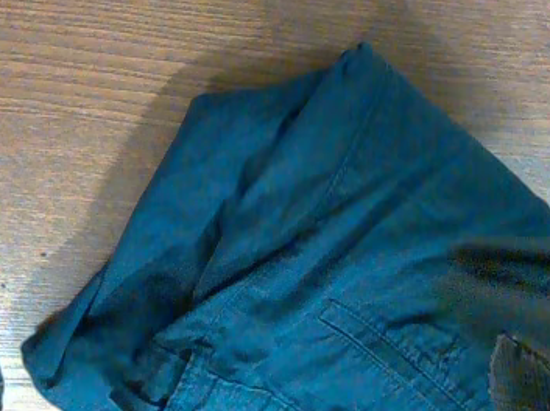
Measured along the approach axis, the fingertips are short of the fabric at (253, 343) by thirteen centimetres.
